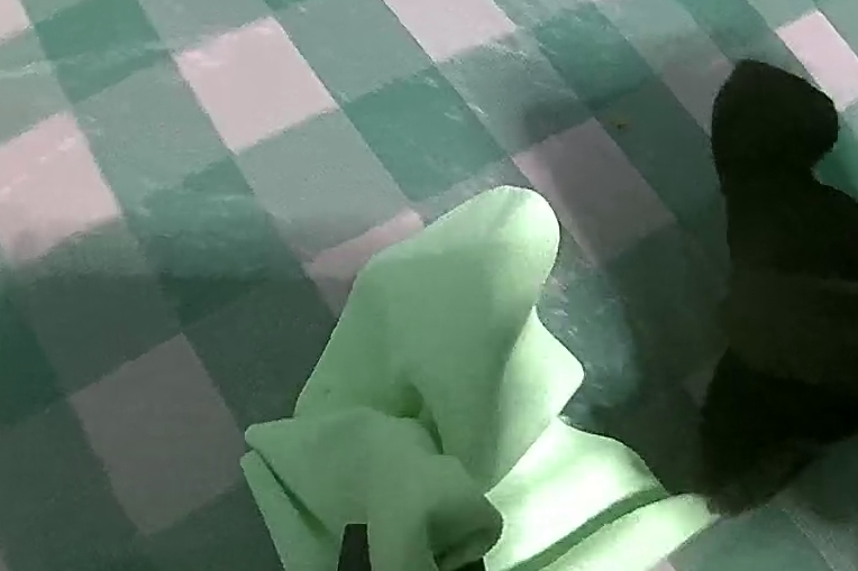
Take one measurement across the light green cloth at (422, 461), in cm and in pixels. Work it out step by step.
Real size ≈ 6.6 cm
Endpoints: (275, 539), (581, 378)
Apparent size = √((581 − 275)² + (539 − 378)²) = 346 px
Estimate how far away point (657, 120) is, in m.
0.174
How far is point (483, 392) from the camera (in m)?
0.113
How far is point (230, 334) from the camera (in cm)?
14.6
